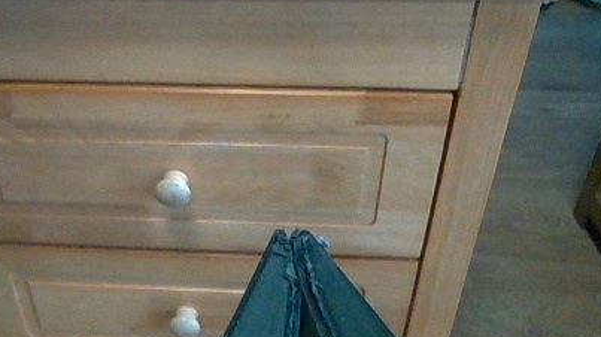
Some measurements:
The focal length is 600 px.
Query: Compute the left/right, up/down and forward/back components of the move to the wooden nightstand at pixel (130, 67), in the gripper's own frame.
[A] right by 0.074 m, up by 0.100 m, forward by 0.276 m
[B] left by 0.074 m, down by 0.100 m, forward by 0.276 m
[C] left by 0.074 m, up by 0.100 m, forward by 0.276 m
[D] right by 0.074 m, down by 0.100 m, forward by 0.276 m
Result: [B]
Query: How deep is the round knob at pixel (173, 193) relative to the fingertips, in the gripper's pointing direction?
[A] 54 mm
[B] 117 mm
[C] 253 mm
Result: [C]
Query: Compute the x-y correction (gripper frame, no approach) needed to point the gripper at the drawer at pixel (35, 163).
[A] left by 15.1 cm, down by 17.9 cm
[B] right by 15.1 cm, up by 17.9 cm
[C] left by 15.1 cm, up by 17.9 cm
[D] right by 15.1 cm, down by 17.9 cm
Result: [A]
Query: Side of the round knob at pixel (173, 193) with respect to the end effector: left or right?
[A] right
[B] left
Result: [B]
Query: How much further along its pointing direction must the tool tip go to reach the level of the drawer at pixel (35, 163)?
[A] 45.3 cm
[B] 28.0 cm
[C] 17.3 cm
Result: [B]
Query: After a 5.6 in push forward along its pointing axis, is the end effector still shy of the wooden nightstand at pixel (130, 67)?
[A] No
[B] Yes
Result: [B]
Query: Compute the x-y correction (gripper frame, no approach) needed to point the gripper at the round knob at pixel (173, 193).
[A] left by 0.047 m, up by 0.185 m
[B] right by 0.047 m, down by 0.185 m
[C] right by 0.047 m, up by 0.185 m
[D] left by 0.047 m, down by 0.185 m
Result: [D]
